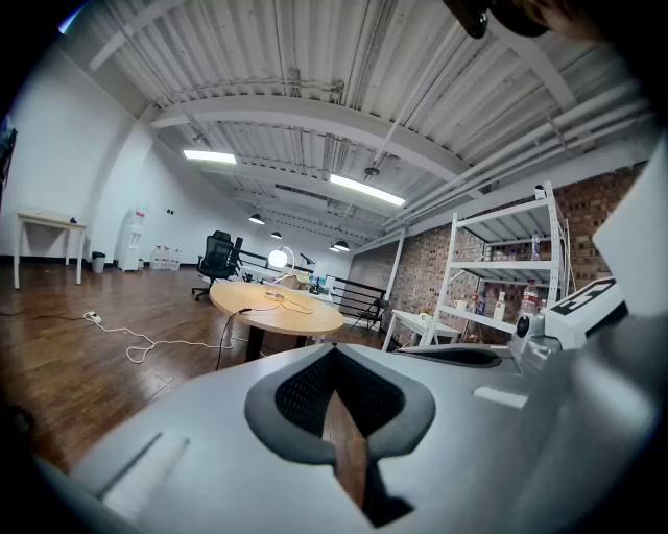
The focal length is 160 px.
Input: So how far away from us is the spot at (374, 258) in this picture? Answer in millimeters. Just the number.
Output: 5219
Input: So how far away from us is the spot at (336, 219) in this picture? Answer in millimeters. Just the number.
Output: 4981
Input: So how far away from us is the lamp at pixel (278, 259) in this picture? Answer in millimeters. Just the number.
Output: 1078
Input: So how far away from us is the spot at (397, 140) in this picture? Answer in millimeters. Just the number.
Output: 1457
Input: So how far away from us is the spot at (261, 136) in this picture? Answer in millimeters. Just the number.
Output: 2143
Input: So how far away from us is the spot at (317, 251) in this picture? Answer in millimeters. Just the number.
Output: 5358
